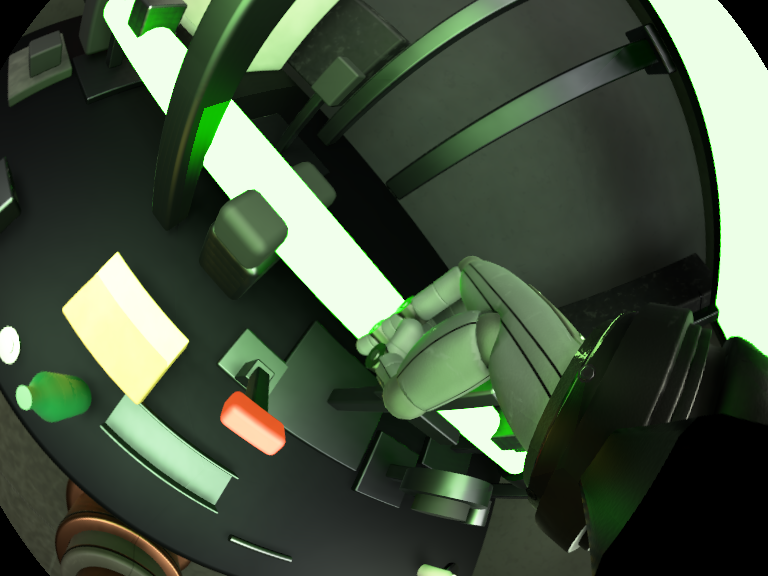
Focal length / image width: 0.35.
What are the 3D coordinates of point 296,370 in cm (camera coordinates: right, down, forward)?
(-16.3, 15.4, 46.2)

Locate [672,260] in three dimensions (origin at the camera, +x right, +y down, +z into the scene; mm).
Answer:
(2266, -216, 1189)

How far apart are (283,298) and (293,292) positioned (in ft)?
0.095

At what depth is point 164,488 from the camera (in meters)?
0.224

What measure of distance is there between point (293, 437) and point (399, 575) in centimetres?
53.7

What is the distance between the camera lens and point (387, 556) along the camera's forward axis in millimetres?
425

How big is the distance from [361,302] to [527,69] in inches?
65.43

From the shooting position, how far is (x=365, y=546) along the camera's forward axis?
40.7cm

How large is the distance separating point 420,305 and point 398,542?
2.406 ft

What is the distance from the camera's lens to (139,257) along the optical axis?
0.318 metres

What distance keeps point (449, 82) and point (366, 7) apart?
2.812 ft

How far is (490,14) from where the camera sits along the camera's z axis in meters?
0.360

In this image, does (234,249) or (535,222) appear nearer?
(234,249)

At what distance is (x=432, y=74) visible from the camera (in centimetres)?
123.5

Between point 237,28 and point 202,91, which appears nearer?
point 237,28

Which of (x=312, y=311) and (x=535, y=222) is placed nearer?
(x=312, y=311)

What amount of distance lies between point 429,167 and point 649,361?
929mm

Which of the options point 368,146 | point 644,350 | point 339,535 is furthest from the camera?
point 368,146

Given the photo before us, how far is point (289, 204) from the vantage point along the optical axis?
32.2 cm

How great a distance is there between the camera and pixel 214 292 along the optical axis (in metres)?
0.413

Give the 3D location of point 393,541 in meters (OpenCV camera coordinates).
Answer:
(0.024, 0.644, 0.457)

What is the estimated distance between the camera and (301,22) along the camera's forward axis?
1.698ft

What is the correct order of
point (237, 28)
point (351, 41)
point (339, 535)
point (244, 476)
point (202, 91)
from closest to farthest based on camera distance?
point (237, 28) → point (202, 91) → point (244, 476) → point (339, 535) → point (351, 41)
